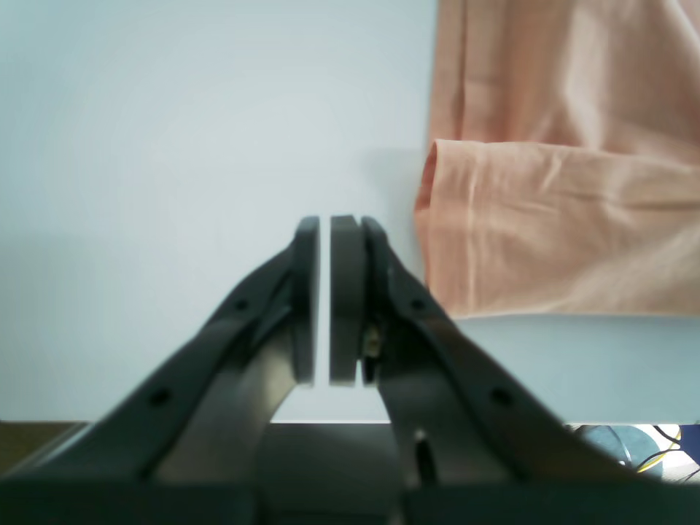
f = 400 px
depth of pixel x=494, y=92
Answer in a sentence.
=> The camera is 210 mm from pixel x=494, y=92.
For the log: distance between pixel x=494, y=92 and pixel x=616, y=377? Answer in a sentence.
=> They're about 166 mm apart.
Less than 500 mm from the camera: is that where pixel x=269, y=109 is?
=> Yes.
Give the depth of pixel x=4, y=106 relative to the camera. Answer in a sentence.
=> Pixel x=4, y=106 sits about 232 mm away.
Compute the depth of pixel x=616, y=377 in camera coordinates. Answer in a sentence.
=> That's 217 mm.
